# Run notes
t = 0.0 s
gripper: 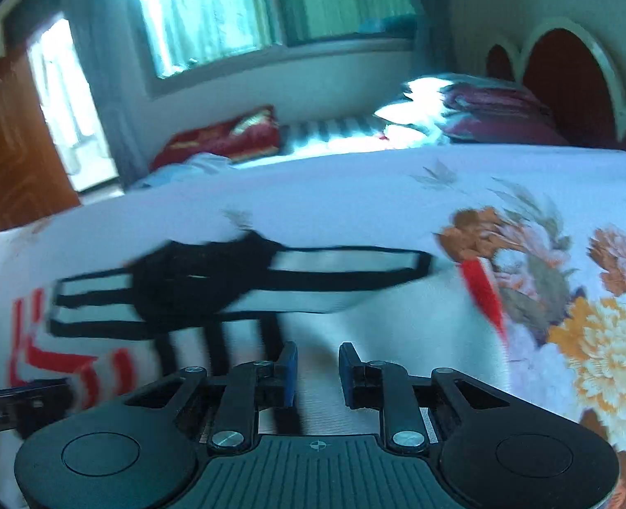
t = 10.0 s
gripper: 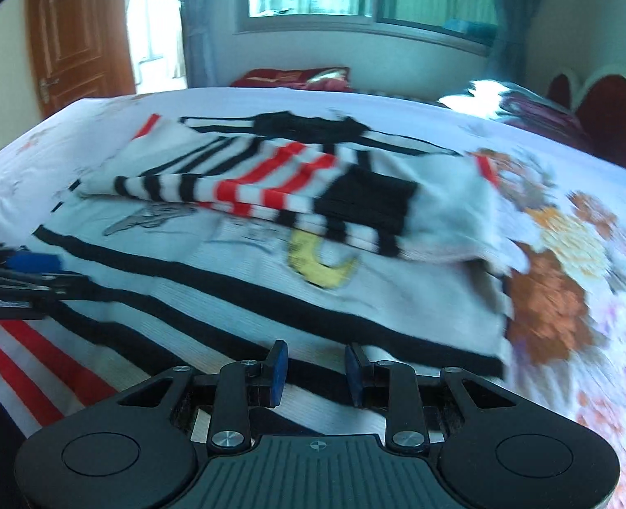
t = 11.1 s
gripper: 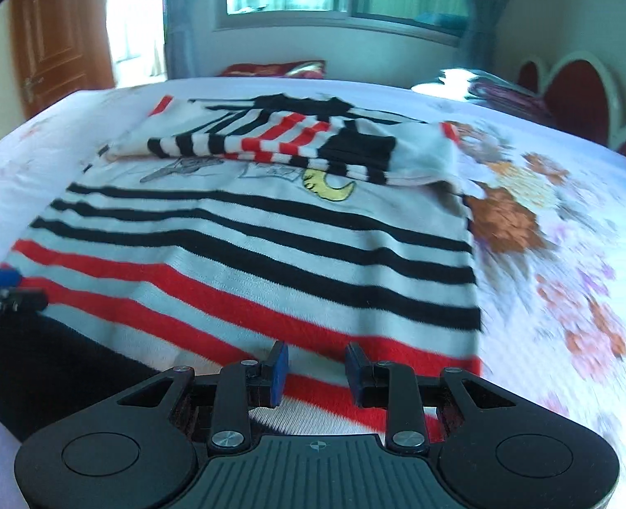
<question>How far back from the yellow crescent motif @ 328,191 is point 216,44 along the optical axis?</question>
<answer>Point 216,44 sits 135.3 centimetres further back.</answer>
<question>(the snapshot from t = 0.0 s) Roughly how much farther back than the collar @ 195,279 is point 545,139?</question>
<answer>Just about 40.0 centimetres.</answer>
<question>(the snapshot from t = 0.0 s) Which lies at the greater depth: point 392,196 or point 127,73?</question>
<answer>I'd go with point 127,73.</answer>
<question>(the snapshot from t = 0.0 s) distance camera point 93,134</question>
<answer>Looks like 291.1 centimetres.</answer>
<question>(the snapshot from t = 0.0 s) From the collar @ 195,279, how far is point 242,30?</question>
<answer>About 180.6 centimetres.</answer>
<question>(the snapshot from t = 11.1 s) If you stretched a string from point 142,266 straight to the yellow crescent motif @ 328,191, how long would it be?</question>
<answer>Around 16.7 centimetres.</answer>
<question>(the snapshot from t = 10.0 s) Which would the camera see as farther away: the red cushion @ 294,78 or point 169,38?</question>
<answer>I'd go with point 169,38.</answer>
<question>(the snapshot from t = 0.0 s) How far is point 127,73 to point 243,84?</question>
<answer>76.1 centimetres</answer>
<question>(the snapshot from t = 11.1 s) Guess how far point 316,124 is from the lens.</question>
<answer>Roughly 36.7 centimetres from the viewpoint.</answer>
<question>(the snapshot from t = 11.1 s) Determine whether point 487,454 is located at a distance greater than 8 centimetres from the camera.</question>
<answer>No.</answer>
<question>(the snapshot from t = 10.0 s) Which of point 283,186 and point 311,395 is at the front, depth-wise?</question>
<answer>Point 311,395 is closer.</answer>
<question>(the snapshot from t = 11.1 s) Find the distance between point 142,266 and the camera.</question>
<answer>The camera is 19.5 centimetres from point 142,266.</answer>
